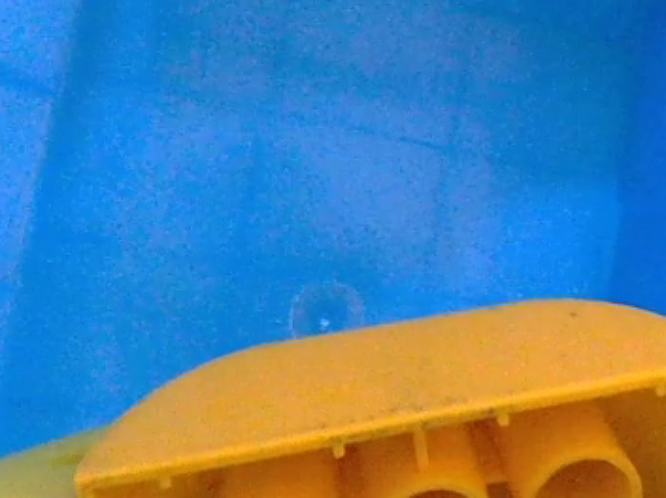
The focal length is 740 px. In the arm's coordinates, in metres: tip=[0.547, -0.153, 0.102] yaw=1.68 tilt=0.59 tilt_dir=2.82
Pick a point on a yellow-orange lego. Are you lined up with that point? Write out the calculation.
Yellow-orange lego: pixel (508, 464)
Going straight down, the gripper lands at: (435, 456)
Gap right in the image ≈ 0.005 m
Gap up in the image ≈ 0.002 m
Image right, in the arm's axes = (cos(yaw), sin(yaw)) = (cos(1.68), sin(1.68)) = (-0.109, 0.994)
Image up, in the arm's axes = (-sin(yaw), cos(yaw)) = (-0.994, -0.109)
Move = gap right × image right + gap up × image up = 0.005 × (-0.109, 0.994) + 0.002 × (-0.994, -0.109) = (-0.003, 0.005) m
Goal = tip + move = (0.547, -0.153) + (-0.003, 0.005) = (0.544, -0.148) m
Length of the move = √((-0.003)² + 0.005²) = 0.006 m
Lined up (within 0.02 m)? 0.006 < 0.02, so yes
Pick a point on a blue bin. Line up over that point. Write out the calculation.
Blue bin: pixel (248, 33)
Going straight down, the gripper lands at: (435, 456)
Gap right in the image ≈ -0.020 m
Gap up in the image ≈ 0.072 m
Image right, in the arm's axes = (cos(yaw), sin(yaw)) = (cos(1.68), sin(1.68)) = (-0.109, 0.994)
Image up, in the arm's axes = (-sin(yaw), cos(yaw)) = (-0.994, -0.109)
Move = gap right × image right + gap up × image up = -0.020 × (-0.109, 0.994) + 0.072 × (-0.994, -0.109) = (-0.069, -0.028) m
Goal = tip + move = (0.547, -0.153) + (-0.069, -0.028) = (0.478, -0.181) m
Length of the move = √((-0.069)² + (-0.028)²) = 0.074 m
Lined up to begin with (within 0.02 m)? 0.074 ≥ 0.02, so no
